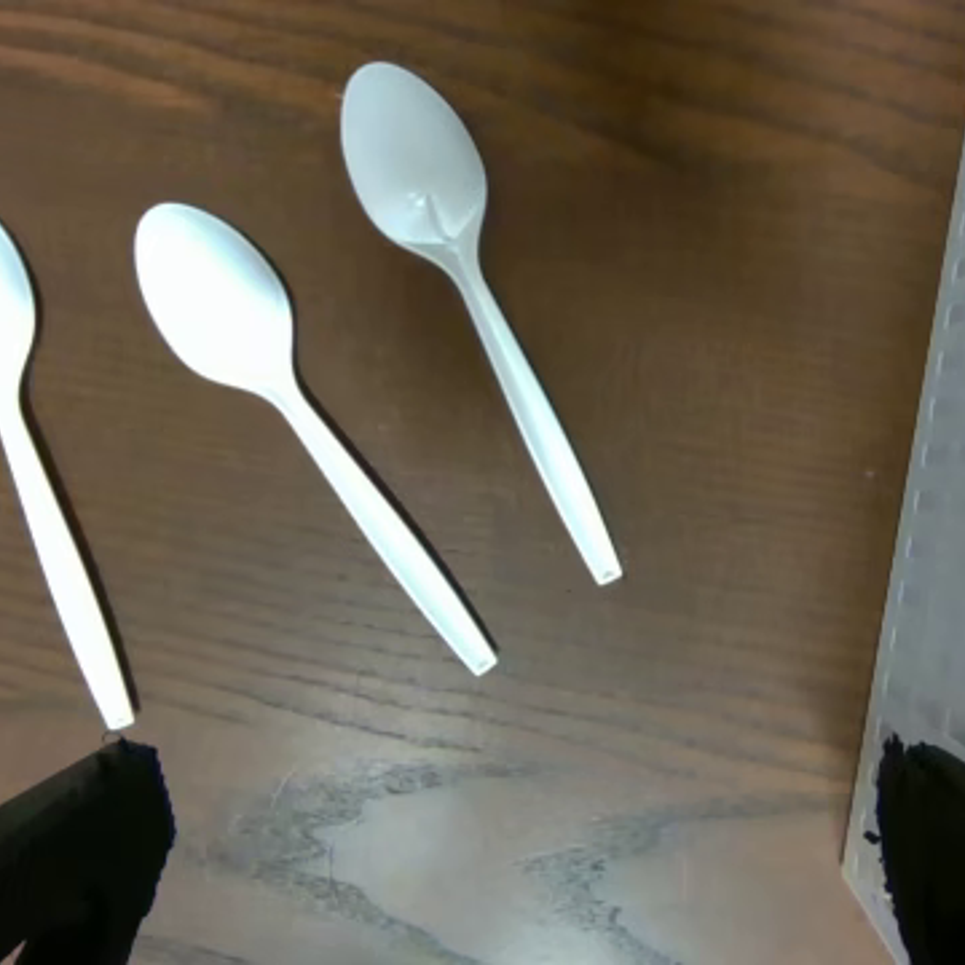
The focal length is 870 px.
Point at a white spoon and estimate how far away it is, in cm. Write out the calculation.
Position in the image: (414, 162)
Endpoints: (365, 68), (618, 574)
Size in the image = sqrt((618 - 365)^2 + (574 - 68)^2) = 566 px
Real size ≈ 16.7 cm
Distance from the camera = focal length * real size / size in the image = 870 * 16.7 / 566 = 25.7 cm
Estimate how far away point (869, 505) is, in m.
0.262
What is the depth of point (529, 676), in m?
0.262
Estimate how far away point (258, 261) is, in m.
0.256
